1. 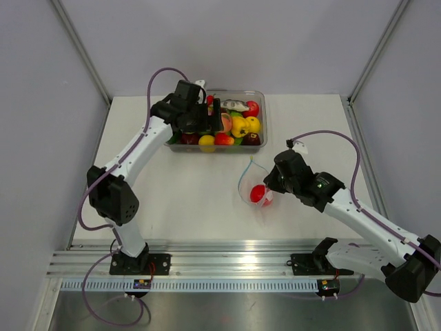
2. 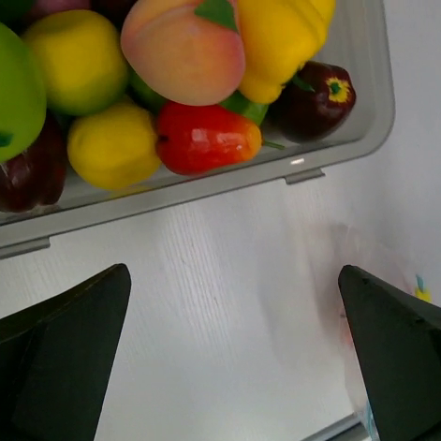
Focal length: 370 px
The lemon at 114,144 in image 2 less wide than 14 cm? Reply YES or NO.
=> YES
